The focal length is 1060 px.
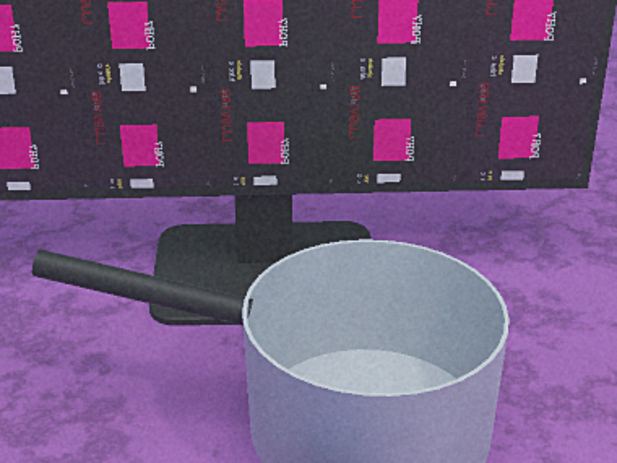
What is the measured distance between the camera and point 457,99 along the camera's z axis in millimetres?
958

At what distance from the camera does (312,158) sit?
3.223ft

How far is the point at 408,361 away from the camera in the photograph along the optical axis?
0.93 m

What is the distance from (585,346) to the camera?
3.134 feet

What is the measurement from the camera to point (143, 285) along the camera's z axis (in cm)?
81.2

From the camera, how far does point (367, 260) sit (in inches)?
35.33

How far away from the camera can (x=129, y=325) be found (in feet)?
3.21

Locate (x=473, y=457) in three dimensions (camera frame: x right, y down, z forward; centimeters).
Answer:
(12.3, 16.8, 79.7)

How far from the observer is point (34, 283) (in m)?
1.04

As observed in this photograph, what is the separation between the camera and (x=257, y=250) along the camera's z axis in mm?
1045
